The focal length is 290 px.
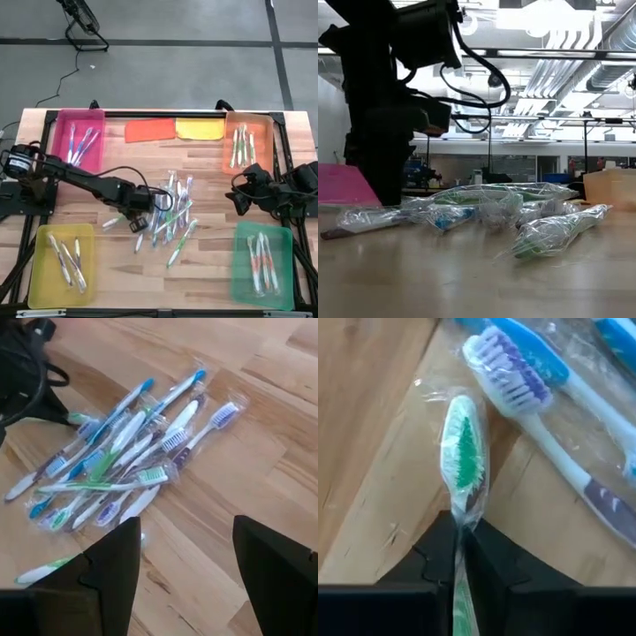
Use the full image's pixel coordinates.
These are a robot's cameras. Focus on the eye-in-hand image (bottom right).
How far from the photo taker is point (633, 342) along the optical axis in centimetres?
10.4

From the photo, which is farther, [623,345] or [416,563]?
[623,345]

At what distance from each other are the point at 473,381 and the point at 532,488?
0.045 m

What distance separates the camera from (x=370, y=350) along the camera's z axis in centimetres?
9.4

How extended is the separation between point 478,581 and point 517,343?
0.077m

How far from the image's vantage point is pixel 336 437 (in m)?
0.095

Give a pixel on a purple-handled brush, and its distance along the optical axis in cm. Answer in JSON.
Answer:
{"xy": [563, 451], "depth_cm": 11.0}

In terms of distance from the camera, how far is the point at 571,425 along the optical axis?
4.41 inches

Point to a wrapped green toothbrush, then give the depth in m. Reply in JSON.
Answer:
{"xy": [463, 455], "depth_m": 0.094}

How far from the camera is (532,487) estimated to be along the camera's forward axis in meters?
0.114

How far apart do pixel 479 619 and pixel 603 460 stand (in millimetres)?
75

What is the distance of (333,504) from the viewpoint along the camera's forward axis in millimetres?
99

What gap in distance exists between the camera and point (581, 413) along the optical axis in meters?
0.112

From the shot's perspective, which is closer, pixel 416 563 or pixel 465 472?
pixel 416 563

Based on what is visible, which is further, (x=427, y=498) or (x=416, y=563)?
(x=427, y=498)

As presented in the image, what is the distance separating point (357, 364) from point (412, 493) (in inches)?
1.94

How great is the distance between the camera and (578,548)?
0.400 feet

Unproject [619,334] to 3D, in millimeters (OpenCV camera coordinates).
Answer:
(47, -47, 103)

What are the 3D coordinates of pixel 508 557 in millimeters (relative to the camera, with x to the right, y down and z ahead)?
(7, 20, 71)
